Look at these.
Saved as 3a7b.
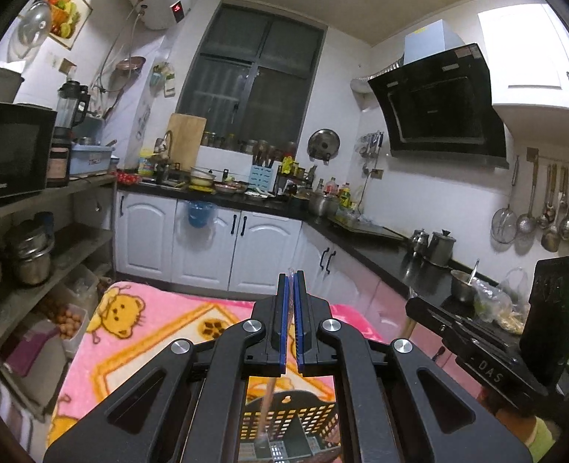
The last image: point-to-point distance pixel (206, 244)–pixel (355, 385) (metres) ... 1.44
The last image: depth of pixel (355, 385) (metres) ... 0.05
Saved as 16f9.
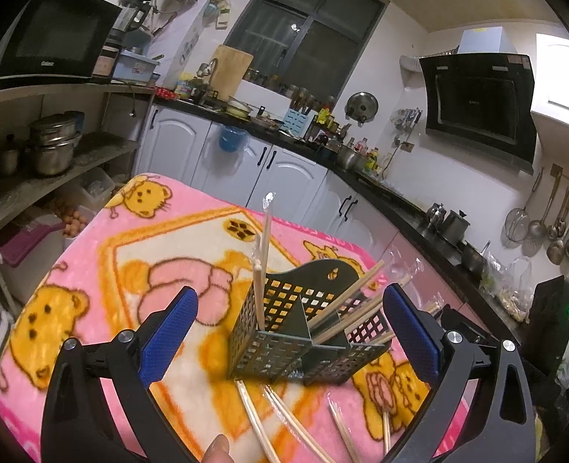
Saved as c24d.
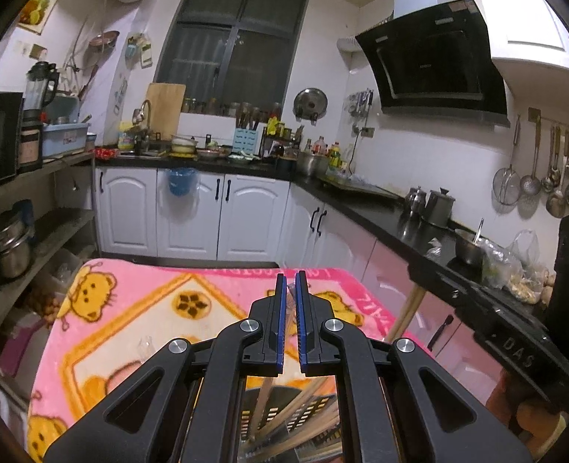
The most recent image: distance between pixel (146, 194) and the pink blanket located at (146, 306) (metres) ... 0.98
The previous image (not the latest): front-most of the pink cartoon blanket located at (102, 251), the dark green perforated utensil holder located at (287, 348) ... dark green perforated utensil holder
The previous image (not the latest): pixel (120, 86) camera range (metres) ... 0.67
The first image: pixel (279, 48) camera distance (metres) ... 1.70
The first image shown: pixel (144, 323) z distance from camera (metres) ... 0.44
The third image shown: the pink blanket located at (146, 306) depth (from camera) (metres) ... 0.40
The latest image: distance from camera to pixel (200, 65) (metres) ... 1.49
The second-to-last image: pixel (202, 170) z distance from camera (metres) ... 1.36
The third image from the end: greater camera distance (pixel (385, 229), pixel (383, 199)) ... pixel (383, 199)
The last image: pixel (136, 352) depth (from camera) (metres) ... 0.29
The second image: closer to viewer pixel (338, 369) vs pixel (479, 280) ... pixel (338, 369)
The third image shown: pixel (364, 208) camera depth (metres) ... 0.86
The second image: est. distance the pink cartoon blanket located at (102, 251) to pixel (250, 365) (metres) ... 0.29
